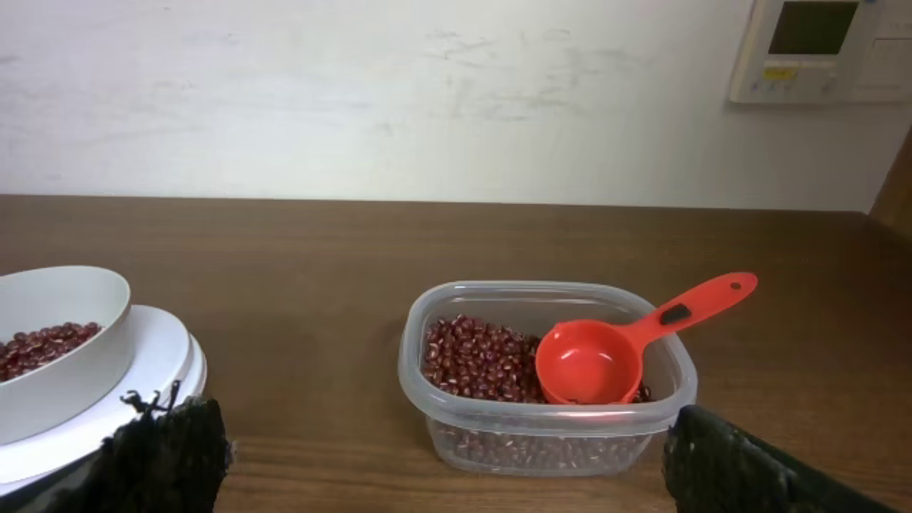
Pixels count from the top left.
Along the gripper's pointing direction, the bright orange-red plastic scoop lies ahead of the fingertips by seventeen centimetres.
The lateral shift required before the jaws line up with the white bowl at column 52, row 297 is twenty-seven centimetres to the left.
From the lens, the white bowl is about thirty-one centimetres away.
